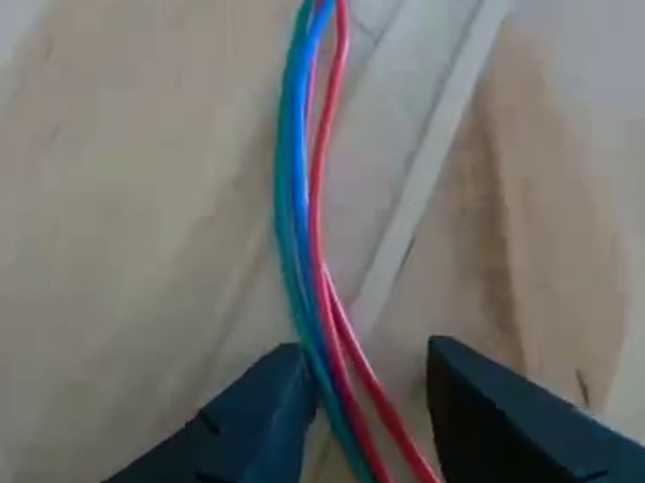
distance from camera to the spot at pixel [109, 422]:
0.089 m
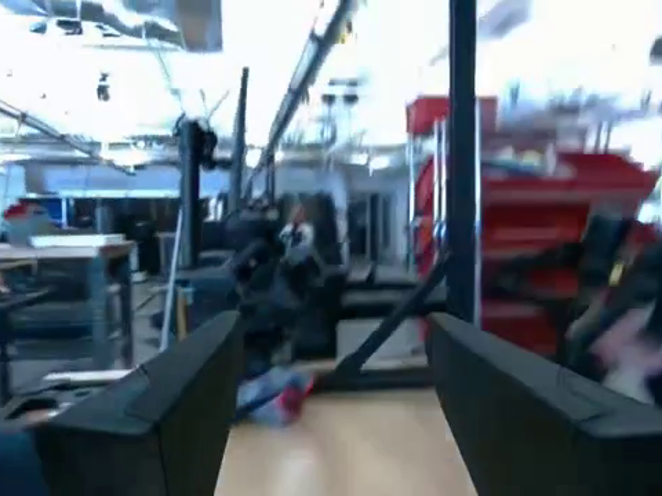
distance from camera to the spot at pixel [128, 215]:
3.945 m
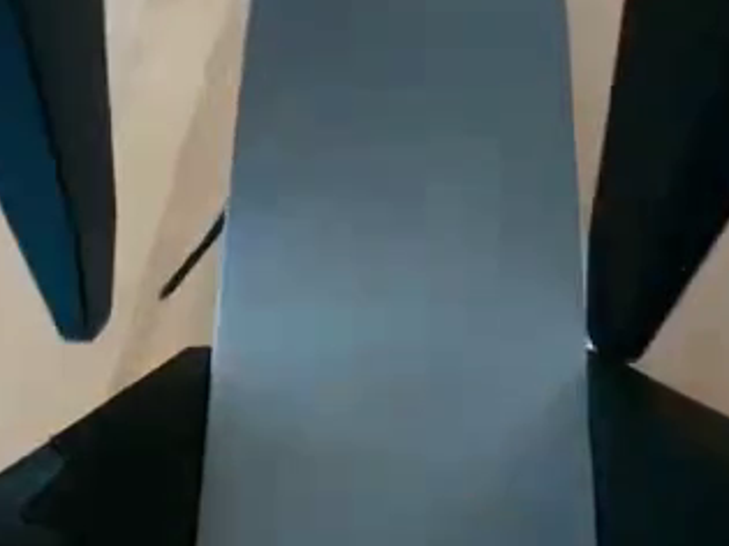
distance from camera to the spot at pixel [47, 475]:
0.066 m
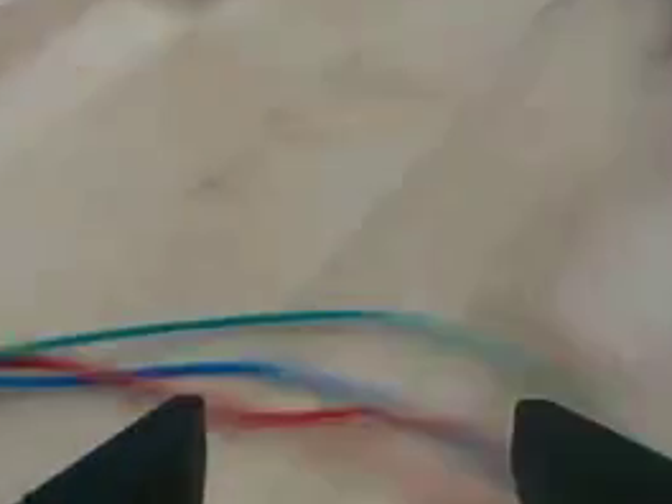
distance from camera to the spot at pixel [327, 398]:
0.236 m
